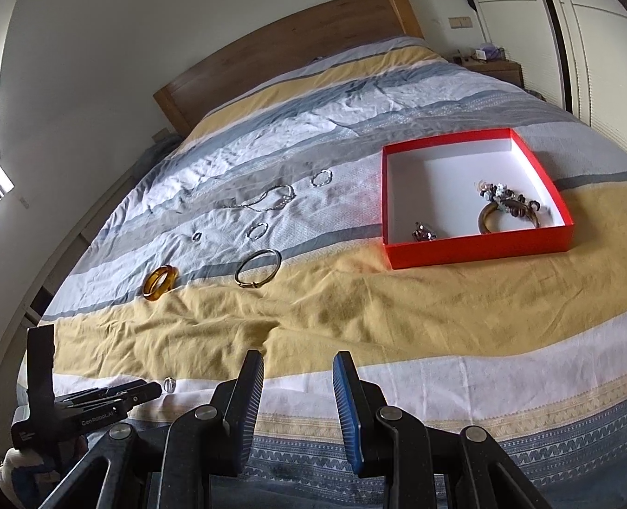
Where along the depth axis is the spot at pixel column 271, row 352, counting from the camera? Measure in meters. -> It's about 0.269 meters away.
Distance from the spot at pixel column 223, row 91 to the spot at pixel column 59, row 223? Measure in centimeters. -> Around 138.4 centimeters.
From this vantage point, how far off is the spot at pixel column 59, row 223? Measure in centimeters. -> Estimated at 124.9 centimeters.
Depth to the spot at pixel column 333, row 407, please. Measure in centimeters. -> Roughly 19.7 centimeters.
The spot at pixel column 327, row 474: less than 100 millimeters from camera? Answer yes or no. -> No.
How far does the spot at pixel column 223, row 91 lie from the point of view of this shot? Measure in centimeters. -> Its depth is about 167.1 centimeters.
